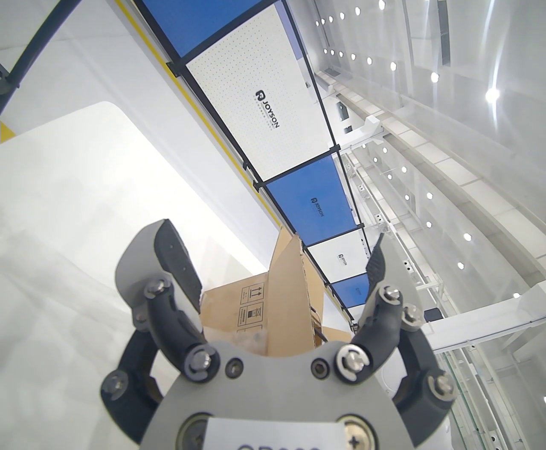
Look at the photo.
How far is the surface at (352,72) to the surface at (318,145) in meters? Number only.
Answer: 7.16
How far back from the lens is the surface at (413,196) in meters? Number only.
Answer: 6.90
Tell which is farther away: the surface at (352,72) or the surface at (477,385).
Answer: surface at (352,72)
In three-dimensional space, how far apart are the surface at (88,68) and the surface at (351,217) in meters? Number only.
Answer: 3.13
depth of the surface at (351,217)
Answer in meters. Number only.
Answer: 3.15
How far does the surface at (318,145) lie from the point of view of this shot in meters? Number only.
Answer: 2.39
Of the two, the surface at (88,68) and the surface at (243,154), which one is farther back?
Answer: surface at (243,154)
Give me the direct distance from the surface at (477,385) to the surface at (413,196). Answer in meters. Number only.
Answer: 5.97
